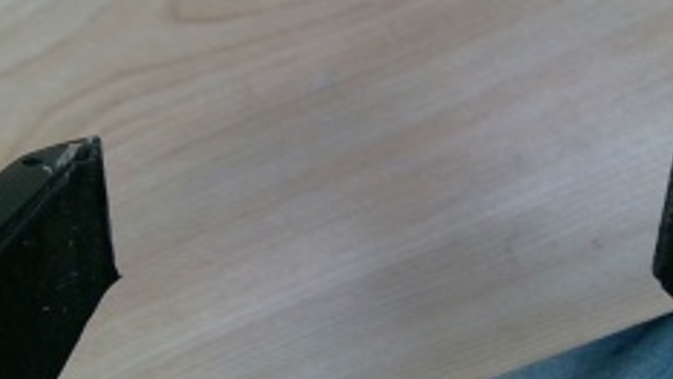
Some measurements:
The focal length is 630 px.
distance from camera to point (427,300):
17 centimeters
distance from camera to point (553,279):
17 centimeters
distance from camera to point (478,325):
17 centimeters
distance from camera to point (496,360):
18 centimeters
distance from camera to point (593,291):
17 centimeters
